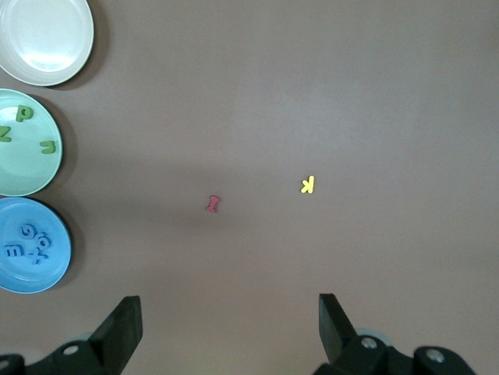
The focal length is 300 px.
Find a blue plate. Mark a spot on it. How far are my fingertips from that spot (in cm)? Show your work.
Where the fingertips would meet: at (231, 298), depth ≈ 16.4 cm
Blue plate: at (35, 242), depth ≈ 60.4 cm
Ahead = object depth − fingertip depth = 60.4 − 16.4 = 44.0 cm
Right of the fingertips ≈ -42.5 cm
Down from the fingertips ≈ 4.9 cm
Straight-line distance = √(ahead² + right² + down²) = √(44.0² + (-42.5)² + 4.9²) = 61.4 cm
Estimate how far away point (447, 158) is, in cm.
56.8
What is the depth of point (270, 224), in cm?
59.6
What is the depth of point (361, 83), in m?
0.552
